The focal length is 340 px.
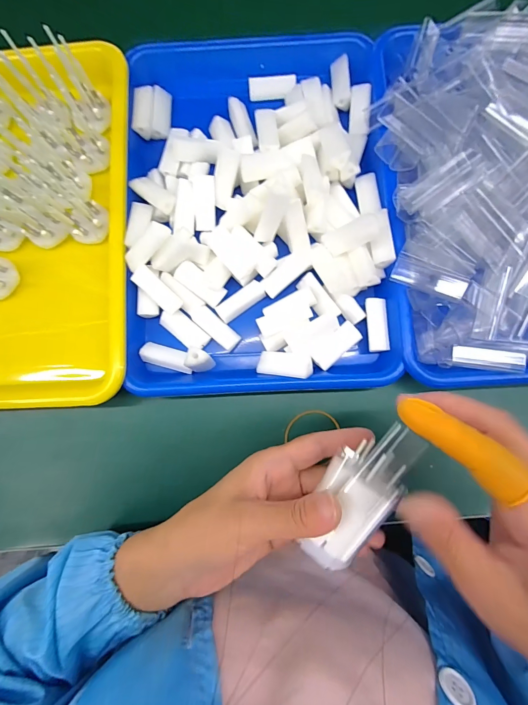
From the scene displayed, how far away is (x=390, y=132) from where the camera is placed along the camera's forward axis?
0.288 meters

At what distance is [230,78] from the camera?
34.3 cm

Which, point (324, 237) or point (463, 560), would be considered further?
point (324, 237)

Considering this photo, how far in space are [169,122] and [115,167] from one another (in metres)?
0.082

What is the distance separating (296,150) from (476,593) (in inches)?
13.29

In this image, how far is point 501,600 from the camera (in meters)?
0.154

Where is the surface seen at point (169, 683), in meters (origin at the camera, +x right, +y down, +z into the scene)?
(-0.049, 0.172, 0.175)

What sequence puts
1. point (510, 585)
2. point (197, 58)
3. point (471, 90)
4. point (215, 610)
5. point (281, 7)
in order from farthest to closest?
point (281, 7)
point (197, 58)
point (471, 90)
point (215, 610)
point (510, 585)

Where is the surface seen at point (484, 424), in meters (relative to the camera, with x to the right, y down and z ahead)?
(0.109, 0.036, 0.168)

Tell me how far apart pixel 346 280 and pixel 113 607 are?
0.287m

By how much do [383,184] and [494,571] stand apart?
0.941ft

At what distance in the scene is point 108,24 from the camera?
1.113 meters

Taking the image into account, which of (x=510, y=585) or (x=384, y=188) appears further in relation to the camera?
(x=384, y=188)

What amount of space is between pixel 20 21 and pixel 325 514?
5.021 ft

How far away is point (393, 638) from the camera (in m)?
0.220

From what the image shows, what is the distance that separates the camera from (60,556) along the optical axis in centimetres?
23.4

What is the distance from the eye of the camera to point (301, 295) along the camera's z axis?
0.957 ft

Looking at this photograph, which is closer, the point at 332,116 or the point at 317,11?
the point at 332,116

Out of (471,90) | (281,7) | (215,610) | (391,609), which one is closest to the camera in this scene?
(215,610)

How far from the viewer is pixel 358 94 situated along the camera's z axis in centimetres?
31.6

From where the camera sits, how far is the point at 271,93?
1.096ft

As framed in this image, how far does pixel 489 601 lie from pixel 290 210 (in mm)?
271

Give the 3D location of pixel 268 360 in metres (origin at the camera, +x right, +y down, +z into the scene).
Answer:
(0.004, 0.007, 0.292)
